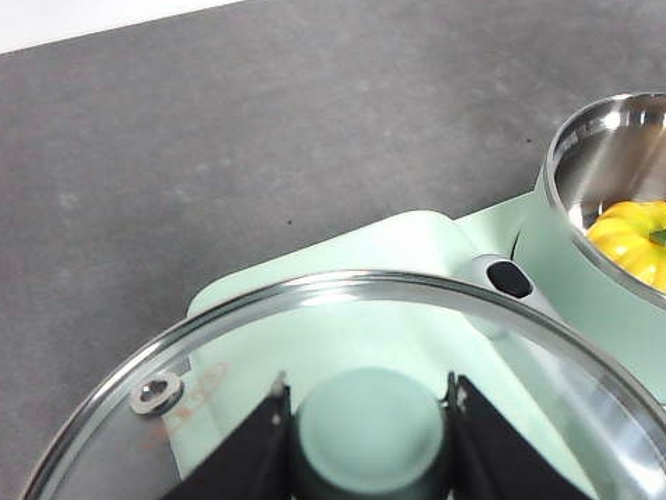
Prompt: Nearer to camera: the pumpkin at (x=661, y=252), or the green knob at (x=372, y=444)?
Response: green knob

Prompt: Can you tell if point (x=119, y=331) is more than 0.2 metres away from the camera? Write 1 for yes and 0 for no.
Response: 1

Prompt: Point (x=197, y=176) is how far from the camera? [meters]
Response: 0.503

